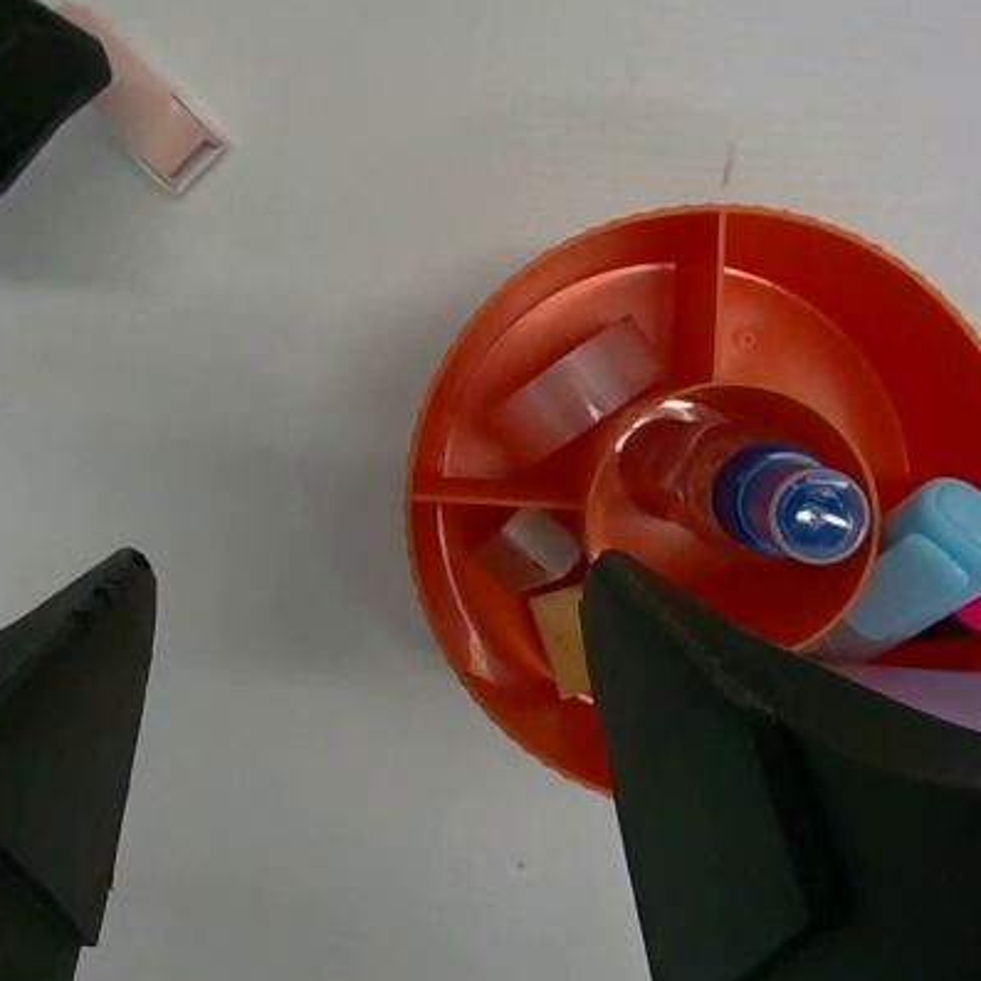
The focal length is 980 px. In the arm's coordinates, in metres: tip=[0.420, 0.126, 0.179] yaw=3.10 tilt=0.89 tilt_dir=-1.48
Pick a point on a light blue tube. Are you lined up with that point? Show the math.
Light blue tube: pixel (937, 549)
Going straight down, the gripper lands at: (437, 523)
Gap right in the picture ≈ 0.105 m
Gap up in the picture ≈ -0.002 m
Picture right, in the arm's axes = (cos(yaw), sin(yaw)) = (cos(3.10), sin(3.10)) = (-0.999, 0.042)
Picture up, in the arm's axes = (-sin(yaw), cos(yaw)) = (-0.042, -0.999)
Move = gap right * picture right + gap up * picture up = 0.105 * (-0.999, 0.042) + (-0.002) * (-0.042, -0.999) = (-0.105, 0.006) m
Target = tip + move = (0.420, 0.126) + (-0.105, 0.006) = (0.315, 0.132) m
Distance to move = sqrt((-0.105)^2 + 0.006^2) = 0.105 m
Lined up (within 0.02 m)? 0.105 >= 0.02, so no
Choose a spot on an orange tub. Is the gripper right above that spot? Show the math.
Orange tub: pixel (450, 413)
Going straight down, the gripper lands at: (437, 523)
Gap right in the picture ≈ 0.004 m
Gap up in the picture ≈ 0.029 m
Picture right, in the arm's axes = (cos(yaw), sin(yaw)) = (cos(3.10), sin(3.10)) = (-0.999, 0.042)
Picture up, in the arm's axes = (-sin(yaw), cos(yaw)) = (-0.042, -0.999)
Move = gap right * picture right + gap up * picture up = 0.004 * (-0.999, 0.042) + 0.029 * (-0.042, -0.999) = (-0.005, -0.029) m
Target = tip + move = (0.420, 0.126) + (-0.005, -0.029) = (0.415, 0.097) m
Distance to move = sqrt((-0.005)^2 + (-0.029)^2) = 0.029 m
Lined up (within 0.02 m)? 0.029 >= 0.02, so no
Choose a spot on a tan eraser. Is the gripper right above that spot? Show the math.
Tan eraser: pixel (562, 636)
Going straight down, the gripper lands at: (437, 523)
Gap right in the picture ≈ 0.034 m
Gap up in the picture ≈ -0.036 m
Picture right, in the arm's axes = (cos(yaw), sin(yaw)) = (cos(3.10), sin(3.10)) = (-0.999, 0.042)
Picture up, in the arm's axes = (-sin(yaw), cos(yaw)) = (-0.042, -0.999)
Move = gap right * picture right + gap up * picture up = 0.034 * (-0.999, 0.042) + (-0.036) * (-0.042, -0.999) = (-0.032, 0.037) m
Target = tip + move = (0.420, 0.126) + (-0.032, 0.037) = (0.388, 0.163) m
Distance to move = sqrt((-0.032)^2 + 0.037^2) = 0.049 m
Lined up (within 0.02 m)? 0.049 >= 0.02, so no
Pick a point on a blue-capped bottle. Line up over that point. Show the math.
Blue-capped bottle: pixel (789, 505)
Going straight down, the gripper lands at: (437, 523)
Gap right in the picture ≈ 0.070 m
Gap up in the picture ≈ 0.009 m
Picture right, in the arm's axes = (cos(yaw), sin(yaw)) = (cos(3.10), sin(3.10)) = (-0.999, 0.042)
Picture up, in the arm's axes = (-sin(yaw), cos(yaw)) = (-0.042, -0.999)
Move = gap right * picture right + gap up * picture up = 0.070 * (-0.999, 0.042) + 0.009 * (-0.042, -0.999) = (-0.070, -0.006) m
Target = tip + move = (0.420, 0.126) + (-0.070, -0.006) = (0.350, 0.120) m
Distance to move = sqrt((-0.070)^2 + (-0.006)^2) = 0.070 m
Lined up to begin with (within 0.02 m)? 0.070 >= 0.02, so no
